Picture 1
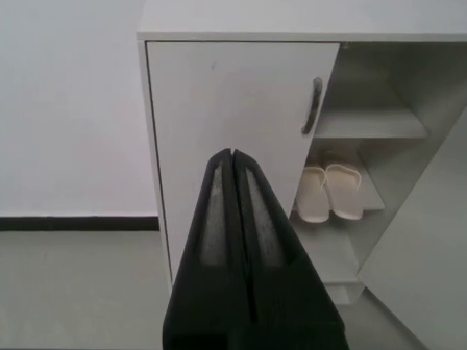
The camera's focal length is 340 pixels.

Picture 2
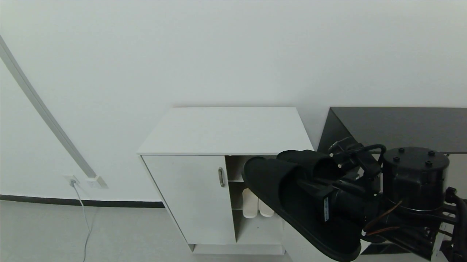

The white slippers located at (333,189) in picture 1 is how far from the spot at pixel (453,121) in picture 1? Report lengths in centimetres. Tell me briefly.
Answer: Close to 26.4 cm.
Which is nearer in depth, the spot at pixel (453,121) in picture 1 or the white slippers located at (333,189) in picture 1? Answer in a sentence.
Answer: The spot at pixel (453,121) in picture 1 is closer to the camera.
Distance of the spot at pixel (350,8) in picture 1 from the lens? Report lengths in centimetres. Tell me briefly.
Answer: About 45.1 cm from the camera.
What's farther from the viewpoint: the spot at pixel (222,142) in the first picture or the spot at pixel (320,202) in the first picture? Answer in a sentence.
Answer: The farther one is the spot at pixel (320,202) in the first picture.
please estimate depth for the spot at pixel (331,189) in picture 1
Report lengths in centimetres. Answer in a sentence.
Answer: The depth is 75.8 cm.
